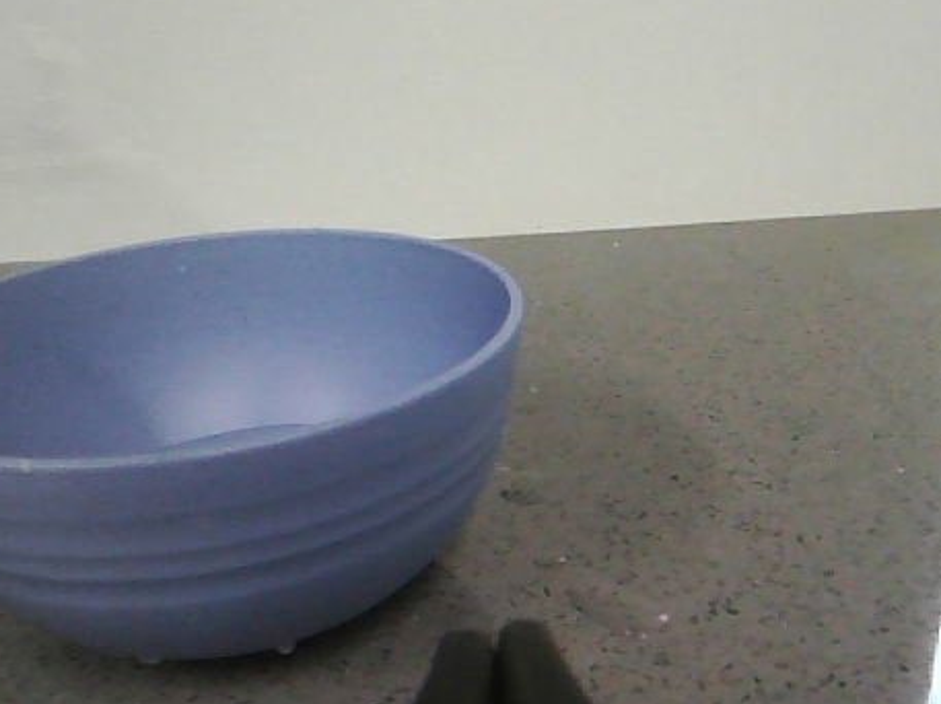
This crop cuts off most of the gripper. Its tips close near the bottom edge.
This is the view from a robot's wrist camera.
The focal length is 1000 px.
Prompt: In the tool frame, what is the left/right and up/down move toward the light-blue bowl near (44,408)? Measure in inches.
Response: 4.9 inches to the left / 0.9 inches down

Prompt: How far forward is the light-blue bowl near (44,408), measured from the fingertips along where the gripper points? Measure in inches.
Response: 6.6 inches

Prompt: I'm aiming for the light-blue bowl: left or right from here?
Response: left

